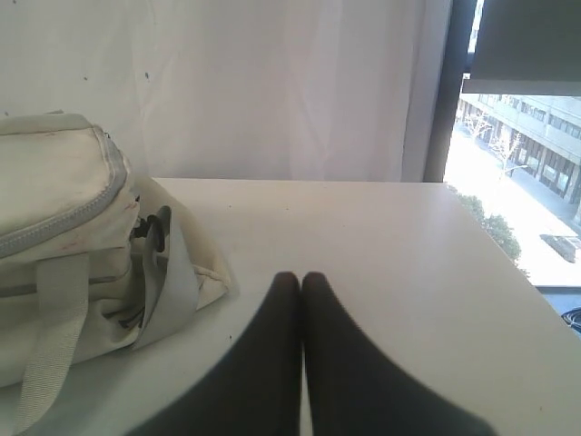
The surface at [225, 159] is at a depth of 79.4 centimeters.
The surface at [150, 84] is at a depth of 72.3 centimeters.
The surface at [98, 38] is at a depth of 68.7 centimeters.
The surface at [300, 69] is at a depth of 73.1 centimeters.
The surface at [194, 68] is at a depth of 71.7 centimeters.
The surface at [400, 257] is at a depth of 55.5 centimeters.
